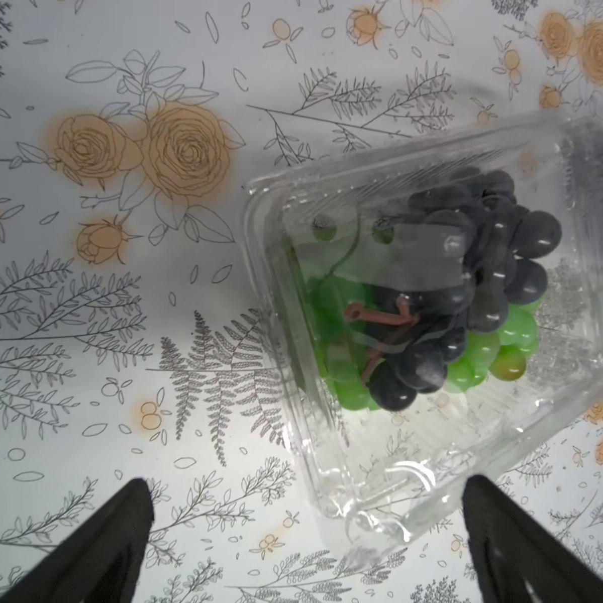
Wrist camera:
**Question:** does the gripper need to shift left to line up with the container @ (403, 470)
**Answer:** Nope

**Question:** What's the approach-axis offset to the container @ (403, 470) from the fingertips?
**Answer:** 0.083 meters

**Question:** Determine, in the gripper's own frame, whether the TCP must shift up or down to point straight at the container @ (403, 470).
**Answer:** Down

